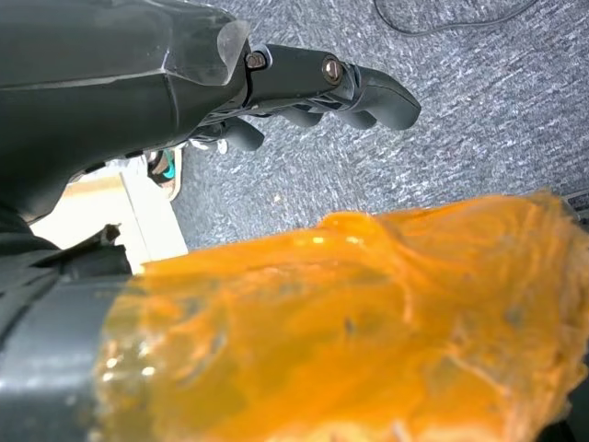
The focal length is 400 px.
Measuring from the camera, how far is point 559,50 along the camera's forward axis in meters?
0.543

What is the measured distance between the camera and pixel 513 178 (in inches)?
24.43

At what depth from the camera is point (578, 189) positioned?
563 mm

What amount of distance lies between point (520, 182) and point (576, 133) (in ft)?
0.334

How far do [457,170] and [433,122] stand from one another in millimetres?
96

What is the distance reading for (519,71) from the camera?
1.909ft

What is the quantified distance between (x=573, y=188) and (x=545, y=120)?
0.354ft

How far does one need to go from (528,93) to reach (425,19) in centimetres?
21.4

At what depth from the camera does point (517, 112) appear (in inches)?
23.48

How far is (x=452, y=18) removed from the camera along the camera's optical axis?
24.90 inches

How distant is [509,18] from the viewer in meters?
0.576

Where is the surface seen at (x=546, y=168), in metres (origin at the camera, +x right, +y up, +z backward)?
(0.379, 0.078, -0.585)

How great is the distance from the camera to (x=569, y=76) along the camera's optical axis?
0.541 meters

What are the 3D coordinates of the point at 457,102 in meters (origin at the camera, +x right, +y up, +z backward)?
(0.274, 0.198, -0.656)

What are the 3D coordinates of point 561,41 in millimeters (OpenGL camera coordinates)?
(373, 250, -539)

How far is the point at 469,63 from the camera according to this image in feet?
2.061
